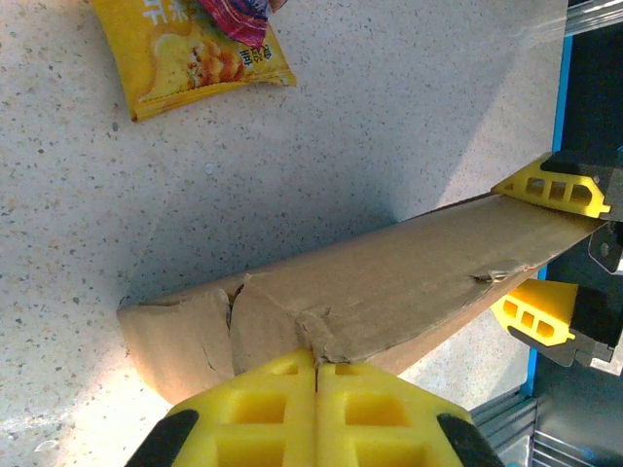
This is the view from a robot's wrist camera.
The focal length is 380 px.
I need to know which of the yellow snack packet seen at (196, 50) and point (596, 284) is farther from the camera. point (596, 284)
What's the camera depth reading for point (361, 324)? 102 mm
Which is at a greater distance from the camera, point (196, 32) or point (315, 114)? point (315, 114)
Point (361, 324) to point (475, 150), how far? 469 mm
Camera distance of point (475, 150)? 502 mm
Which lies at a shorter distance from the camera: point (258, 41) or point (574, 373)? point (258, 41)
